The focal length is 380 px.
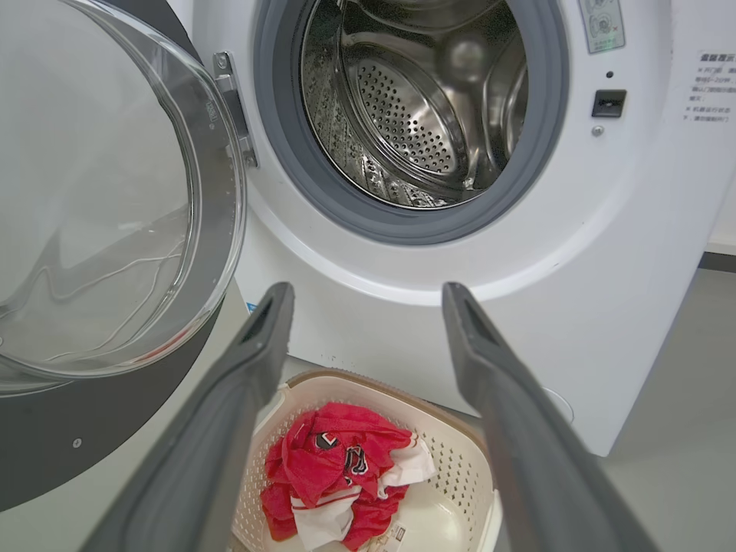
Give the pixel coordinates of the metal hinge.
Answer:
(234, 106)

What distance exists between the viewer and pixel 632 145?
0.318m

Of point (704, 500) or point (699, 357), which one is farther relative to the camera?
point (699, 357)

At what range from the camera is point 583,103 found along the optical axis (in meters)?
0.322

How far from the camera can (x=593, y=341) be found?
1.400 feet

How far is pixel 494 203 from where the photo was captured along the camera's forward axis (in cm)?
40.3

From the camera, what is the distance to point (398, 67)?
0.732 meters

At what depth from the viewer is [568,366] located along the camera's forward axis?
0.461 metres

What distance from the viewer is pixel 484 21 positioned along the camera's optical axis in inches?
24.63

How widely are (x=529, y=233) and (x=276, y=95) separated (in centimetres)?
33.7

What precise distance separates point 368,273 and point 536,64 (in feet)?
1.034

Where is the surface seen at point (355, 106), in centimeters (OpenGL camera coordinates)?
(-3.0, 36.9, -81.8)

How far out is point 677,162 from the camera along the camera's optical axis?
299 millimetres

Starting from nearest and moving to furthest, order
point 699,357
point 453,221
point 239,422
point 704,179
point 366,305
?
1. point 239,422
2. point 704,179
3. point 453,221
4. point 366,305
5. point 699,357

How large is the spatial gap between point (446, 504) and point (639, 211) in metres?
0.428

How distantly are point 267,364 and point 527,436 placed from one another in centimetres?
5.6

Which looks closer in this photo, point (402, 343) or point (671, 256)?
point (671, 256)

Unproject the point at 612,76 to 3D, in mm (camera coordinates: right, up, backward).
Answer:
(197, 161, -301)
